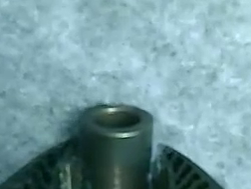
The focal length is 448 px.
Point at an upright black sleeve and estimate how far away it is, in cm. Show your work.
Location: (113, 174)
Edge pixels: (81, 181), (149, 181)
Size in the image = 149 - 81 = 68 px
True size ≈ 1.7 cm
Distance = focal length * true size / size in the image = 448 * 1.7 / 68 = 11.2 cm
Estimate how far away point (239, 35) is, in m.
0.112
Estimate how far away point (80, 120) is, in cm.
11.8
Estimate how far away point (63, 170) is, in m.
0.108
